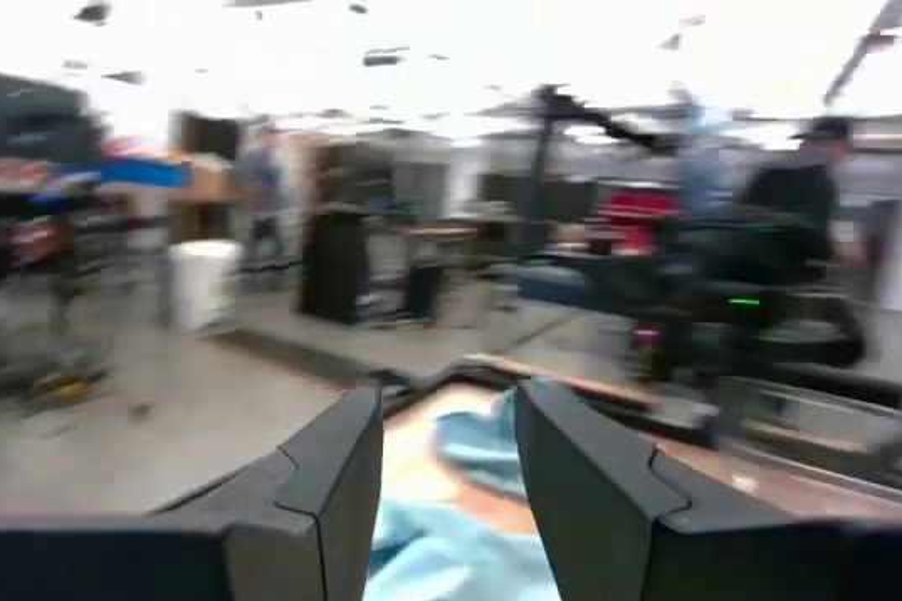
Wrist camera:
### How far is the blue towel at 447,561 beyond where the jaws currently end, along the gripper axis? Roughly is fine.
7 inches.

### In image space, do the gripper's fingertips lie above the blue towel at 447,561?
Yes.

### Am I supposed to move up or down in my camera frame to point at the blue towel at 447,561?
Down.

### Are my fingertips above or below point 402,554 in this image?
Above.

